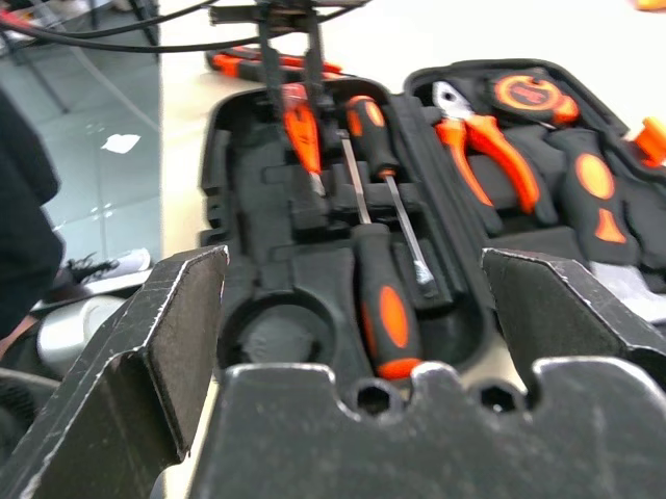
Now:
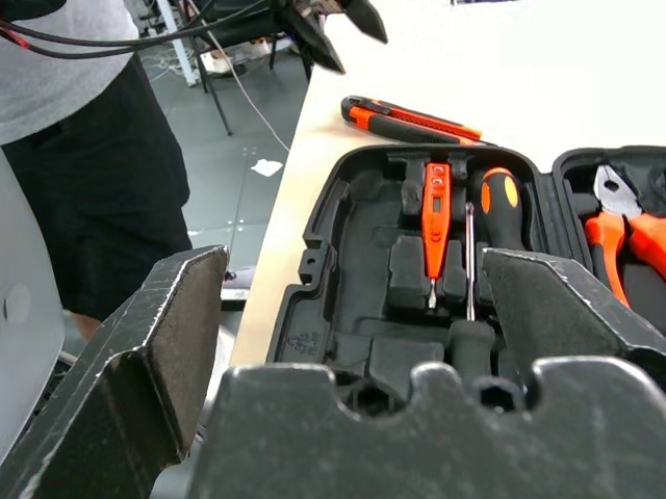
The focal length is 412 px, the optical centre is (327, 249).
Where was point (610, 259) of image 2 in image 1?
[459, 154]
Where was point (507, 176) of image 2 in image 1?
[370, 101]
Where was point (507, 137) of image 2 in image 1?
[360, 66]
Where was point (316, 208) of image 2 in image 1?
[206, 158]
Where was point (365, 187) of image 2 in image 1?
[246, 133]
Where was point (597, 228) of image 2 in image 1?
[445, 131]
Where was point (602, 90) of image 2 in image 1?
[428, 18]
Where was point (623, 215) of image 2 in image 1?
[462, 119]
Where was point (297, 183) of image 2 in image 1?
[175, 142]
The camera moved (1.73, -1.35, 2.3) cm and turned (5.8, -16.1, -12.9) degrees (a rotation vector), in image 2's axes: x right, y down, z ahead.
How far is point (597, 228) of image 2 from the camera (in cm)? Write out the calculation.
In image 1: (445, 131)
Lens distortion: small
Without the rotation = (445, 131) rotated by (-5.8, 16.1, 12.9) degrees = (603, 208)
Parallax in y = 208 - 228 = -20 px
Pixels from centre = 208 - 249 = -41 px
Depth = (focal length · move down - pixels from centre · move ahead) / parallax = (412 · (-1.35) - (-41) · 2.3) / (-20) = (-556.2 - (-94.3)) / (-20) = -461.9 / (-20) = 23.1 cm
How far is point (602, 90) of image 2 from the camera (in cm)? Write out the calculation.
In image 1: (428, 18)
Lens distortion: small
Without the rotation = (428, 18) rotated by (-5.8, 16.1, 12.9) degrees = (605, 87)
Parallax in x = 605 - 602 = 3 px, too small to triangulate
Estimated depth ≈ 38.9 cm
